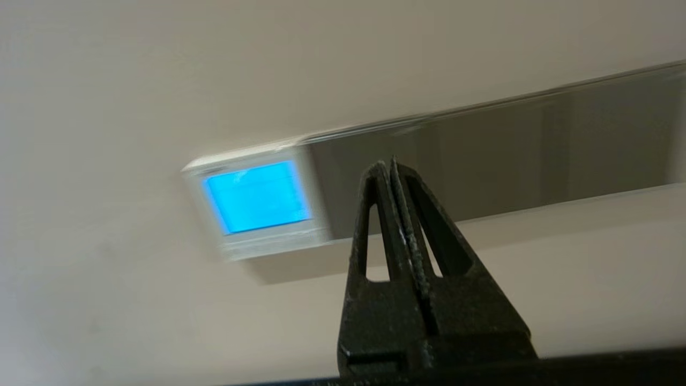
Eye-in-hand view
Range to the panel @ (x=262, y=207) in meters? About 0.26 metres.
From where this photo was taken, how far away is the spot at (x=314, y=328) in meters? About 0.34 metres.
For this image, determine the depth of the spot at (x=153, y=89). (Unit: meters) About 0.24 metres.
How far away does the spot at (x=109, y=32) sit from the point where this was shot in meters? About 0.22 metres.
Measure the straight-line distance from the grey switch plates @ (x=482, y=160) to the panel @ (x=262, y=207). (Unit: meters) About 0.16 metres.
